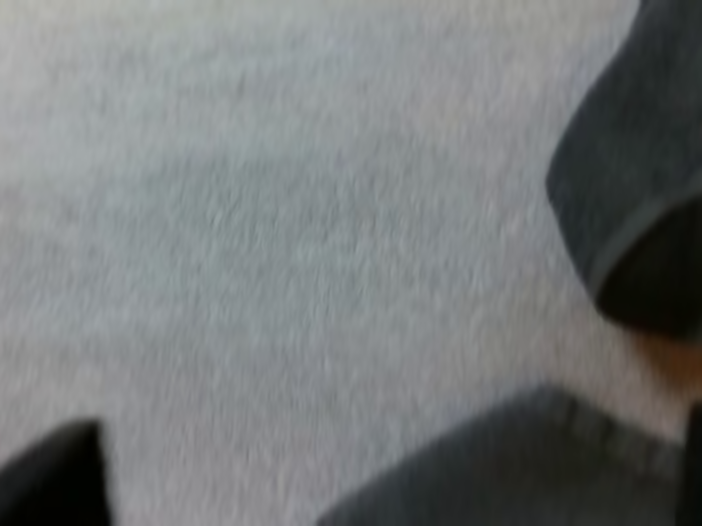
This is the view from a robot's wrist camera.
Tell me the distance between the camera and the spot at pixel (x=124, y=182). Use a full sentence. The distance from the camera to the spot at pixel (x=124, y=182) comes out to 18.2 in.
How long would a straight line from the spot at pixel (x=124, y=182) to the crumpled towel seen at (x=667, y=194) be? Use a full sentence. The Euclidean distance from the spot at pixel (x=124, y=182) to the crumpled towel seen at (x=667, y=194) measures 11.6 in.
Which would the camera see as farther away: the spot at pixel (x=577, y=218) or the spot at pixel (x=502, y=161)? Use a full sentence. Between the spot at pixel (x=577, y=218) and the spot at pixel (x=502, y=161), the object deeper in the scene is the spot at pixel (x=502, y=161).
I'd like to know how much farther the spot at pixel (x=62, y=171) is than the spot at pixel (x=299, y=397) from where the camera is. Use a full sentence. Measured from the camera, the spot at pixel (x=62, y=171) sits behind the spot at pixel (x=299, y=397) by 4.4 in.
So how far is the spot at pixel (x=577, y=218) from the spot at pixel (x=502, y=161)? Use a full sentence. The real-world distance between the spot at pixel (x=577, y=218) and the spot at pixel (x=502, y=161) is approximately 2.8 in.
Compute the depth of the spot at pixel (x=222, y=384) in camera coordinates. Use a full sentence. In this image, the depth of the spot at pixel (x=222, y=384) is roughly 15.5 in.
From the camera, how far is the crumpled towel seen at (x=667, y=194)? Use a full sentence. Measured from the camera, the crumpled towel seen at (x=667, y=194) is 11.9 in away.
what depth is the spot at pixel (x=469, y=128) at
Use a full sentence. The range from the camera to the spot at pixel (x=469, y=128) is 15.1 in.
